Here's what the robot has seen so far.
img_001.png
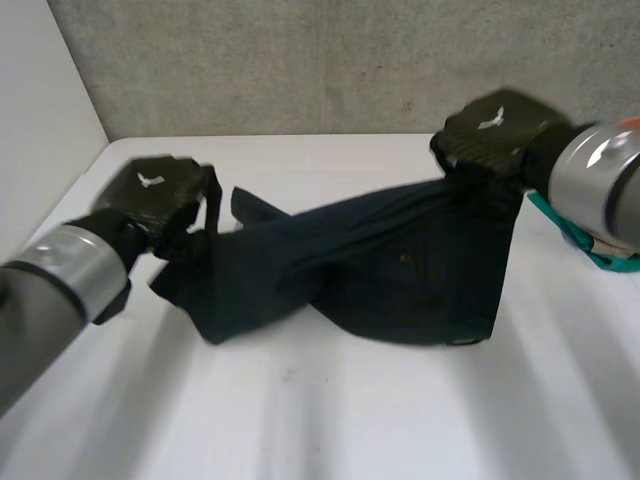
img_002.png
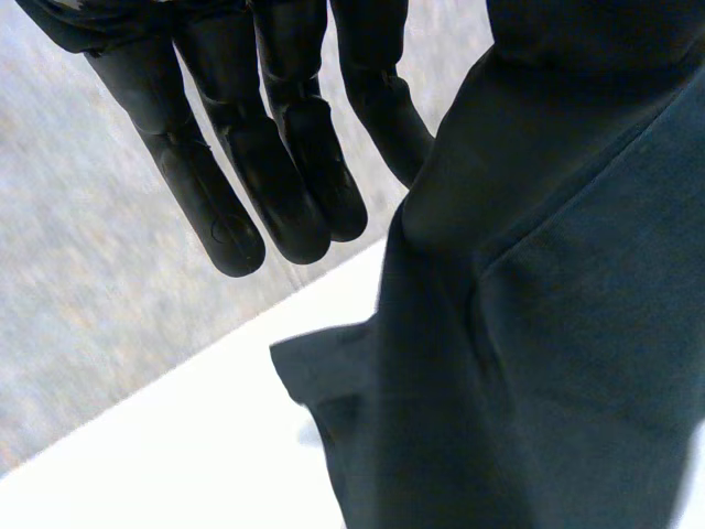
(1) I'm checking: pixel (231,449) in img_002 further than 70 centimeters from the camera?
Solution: no
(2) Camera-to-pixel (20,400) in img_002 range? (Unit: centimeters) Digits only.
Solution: 53.0
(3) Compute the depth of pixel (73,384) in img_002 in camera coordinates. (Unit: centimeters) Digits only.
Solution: 55.7
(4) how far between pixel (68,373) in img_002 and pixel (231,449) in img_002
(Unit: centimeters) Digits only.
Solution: 25.5
